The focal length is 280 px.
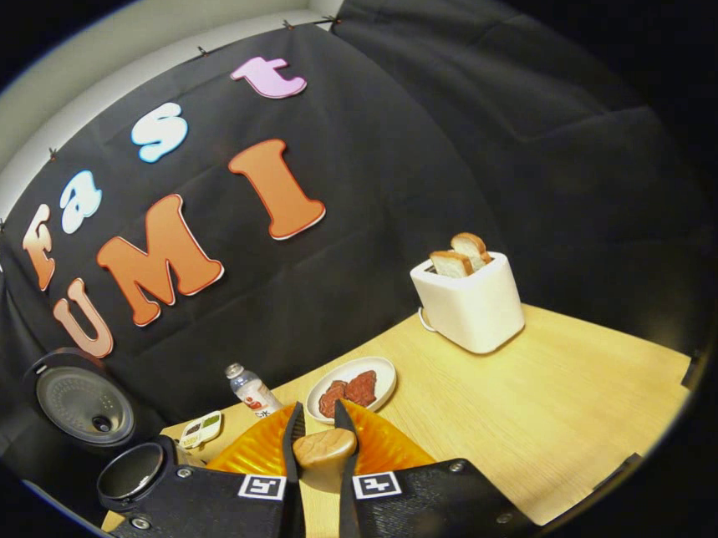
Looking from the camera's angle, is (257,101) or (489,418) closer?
(489,418)

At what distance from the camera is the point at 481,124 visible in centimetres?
59.4

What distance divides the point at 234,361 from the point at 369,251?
1.732ft

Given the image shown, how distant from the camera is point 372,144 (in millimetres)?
691

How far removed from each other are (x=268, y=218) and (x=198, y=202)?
0.204 meters

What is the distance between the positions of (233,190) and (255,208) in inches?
3.28

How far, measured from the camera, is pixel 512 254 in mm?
761

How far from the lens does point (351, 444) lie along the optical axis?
0.282ft

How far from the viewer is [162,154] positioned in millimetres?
550

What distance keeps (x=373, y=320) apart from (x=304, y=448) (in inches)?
26.44

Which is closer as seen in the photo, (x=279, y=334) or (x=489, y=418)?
(x=489, y=418)

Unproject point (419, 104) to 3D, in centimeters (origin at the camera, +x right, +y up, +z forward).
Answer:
(22.5, 61.4, 70.8)

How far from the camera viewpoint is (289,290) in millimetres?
684

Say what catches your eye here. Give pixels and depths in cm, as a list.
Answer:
- wooden spoon (323, 448): 8.4 cm
- boxy white toaster (468, 307): 38.5 cm

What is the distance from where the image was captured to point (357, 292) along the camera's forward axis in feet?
2.389

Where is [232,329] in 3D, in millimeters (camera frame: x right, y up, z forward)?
(-344, -189, 659)

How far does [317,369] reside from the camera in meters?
0.685

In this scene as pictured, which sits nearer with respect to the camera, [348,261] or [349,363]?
[349,363]
